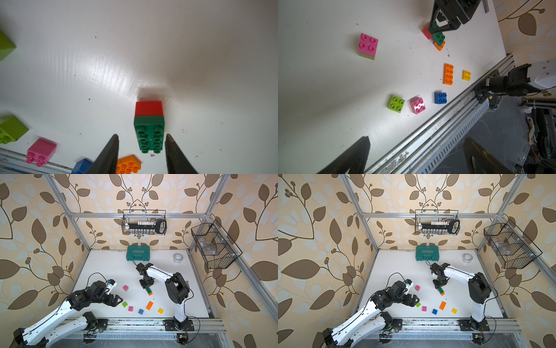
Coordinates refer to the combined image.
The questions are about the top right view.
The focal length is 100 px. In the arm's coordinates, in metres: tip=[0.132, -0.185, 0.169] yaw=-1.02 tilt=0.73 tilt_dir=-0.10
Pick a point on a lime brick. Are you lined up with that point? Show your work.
Lime brick: pixel (396, 104)
Going straight down, the gripper lands at: (385, 114)
Offset right in the image ≈ 0.021 m
Offset up in the image ≈ 0.023 m
Image right, in the arm's axes = (cos(yaw), sin(yaw)) = (cos(-1.02), sin(-1.02)) = (0.523, -0.852)
Image up, in the arm's axes = (-sin(yaw), cos(yaw)) = (0.852, 0.523)
Move = offset right · image right + offset up · image up = 0.021 · (0.523, -0.852) + 0.023 · (0.852, 0.523) = (0.031, -0.006) m
New position = tip + move = (0.132, -0.185) + (0.031, -0.006) = (0.163, -0.191) m
Distance to move = √(0.031² + (-0.006)²) = 0.032 m
Lined up (within 0.02 m)? 0.032 ≥ 0.02, so no
